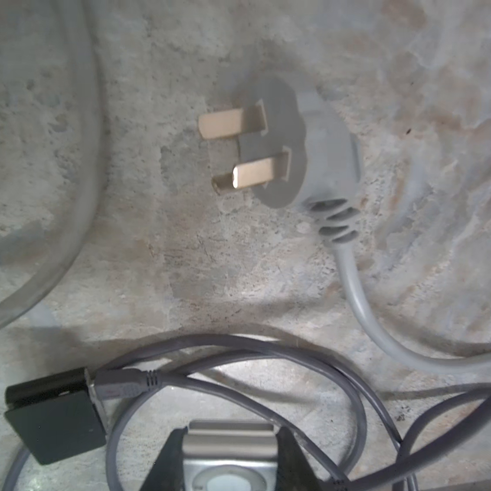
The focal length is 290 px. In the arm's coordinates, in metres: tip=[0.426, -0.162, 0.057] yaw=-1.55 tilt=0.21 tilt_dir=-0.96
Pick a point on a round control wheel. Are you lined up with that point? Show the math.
Round control wheel: at (229, 489)
Spot straight below the gripper: (232, 437)
Offset right in the image ≈ -0.004 m
Offset up in the image ≈ 0.002 m
Image right, in the arm's axes = (cos(yaw), sin(yaw)) = (cos(-1.55), sin(-1.55)) = (0.021, -1.000)
Image up, in the arm's axes = (-sin(yaw), cos(yaw)) = (1.000, 0.021)
Move = offset right * image right + offset up * image up = -0.004 * (0.021, -1.000) + 0.002 * (1.000, 0.021) = (0.002, 0.004) m
Goal = tip + move = (0.426, -0.162) + (0.002, 0.004) = (0.428, -0.158) m
Distance to move = sqrt(0.002^2 + 0.004^2) = 0.004 m
Lined up (within 0.02 m)? 0.004 < 0.02, so yes
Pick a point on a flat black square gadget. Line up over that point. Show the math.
Flat black square gadget: at (53, 417)
Spot straight below the gripper: (232, 437)
Offset right in the image ≈ -0.063 m
Offset up in the image ≈ -0.005 m, ignoring height (the point only appears above the landing spot because of the viewpoint)
Image right, in the arm's axes = (cos(yaw), sin(yaw)) = (cos(-1.55), sin(-1.55)) = (0.021, -1.000)
Image up, in the arm's axes = (-sin(yaw), cos(yaw)) = (1.000, 0.021)
Move = offset right * image right + offset up * image up = -0.063 * (0.021, -1.000) + (-0.005) * (1.000, 0.021) = (-0.006, 0.063) m
Goal = tip + move = (0.426, -0.162) + (-0.006, 0.063) = (0.420, -0.099) m
Distance to move = sqrt((-0.006)^2 + 0.063^2) = 0.063 m
Lined up to begin with (within 0.02 m)? 0.063 >= 0.02, so no
